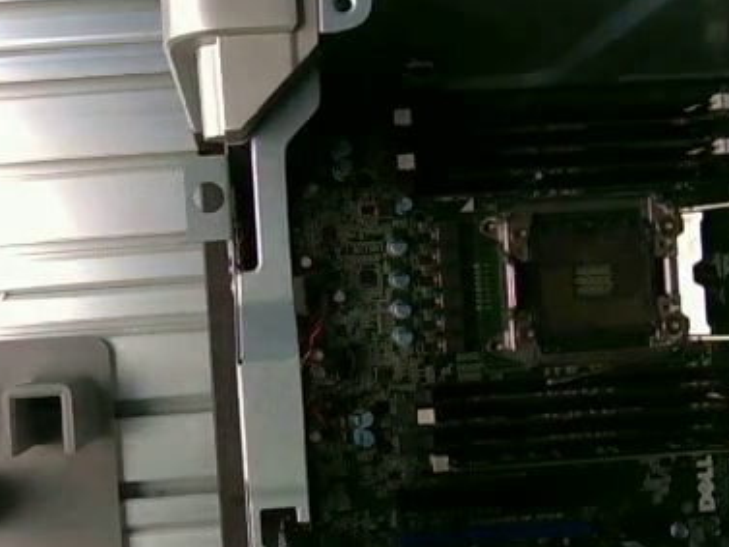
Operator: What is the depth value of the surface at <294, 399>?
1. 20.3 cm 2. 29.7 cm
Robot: 1
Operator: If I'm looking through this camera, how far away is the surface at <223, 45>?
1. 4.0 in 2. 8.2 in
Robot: 2
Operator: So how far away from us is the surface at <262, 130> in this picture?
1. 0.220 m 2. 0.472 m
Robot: 1
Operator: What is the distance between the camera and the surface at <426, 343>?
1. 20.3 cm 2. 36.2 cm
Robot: 2
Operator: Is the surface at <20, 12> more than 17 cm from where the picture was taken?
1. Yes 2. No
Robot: 1
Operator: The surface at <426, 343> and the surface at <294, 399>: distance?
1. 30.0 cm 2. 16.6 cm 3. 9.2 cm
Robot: 2
